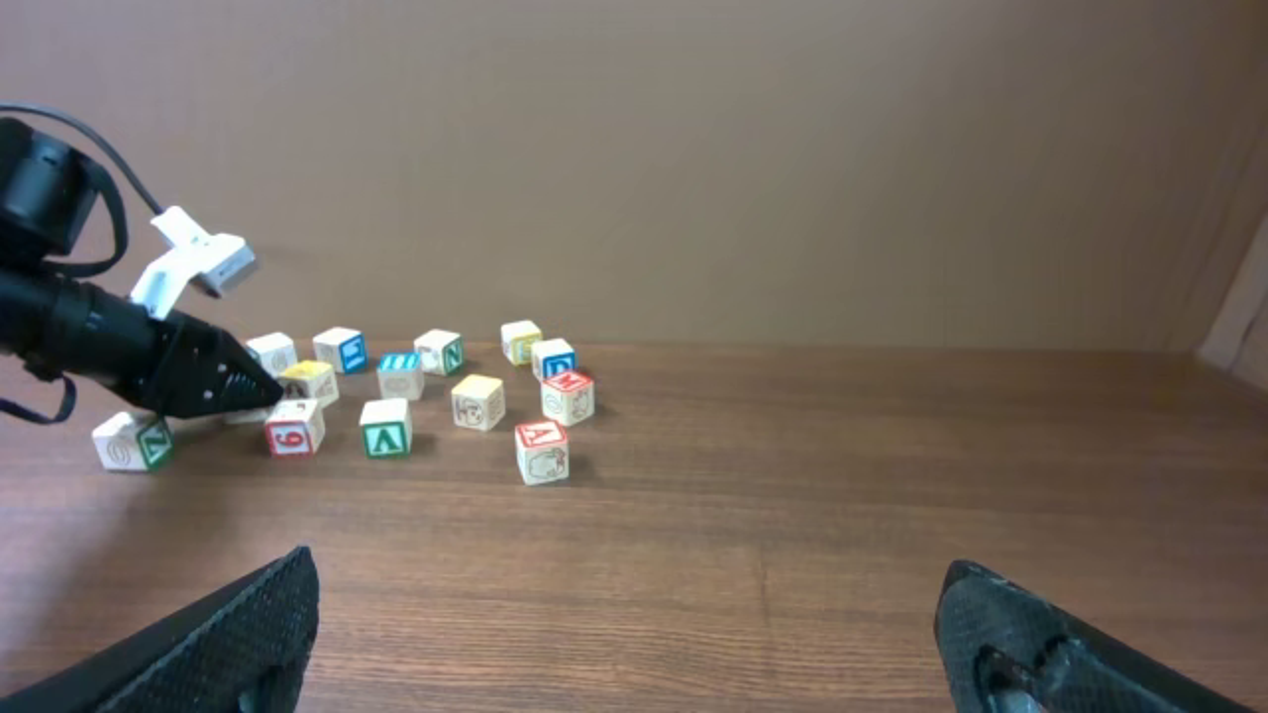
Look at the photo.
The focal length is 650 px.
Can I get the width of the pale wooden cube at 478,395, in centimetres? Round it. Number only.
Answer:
4
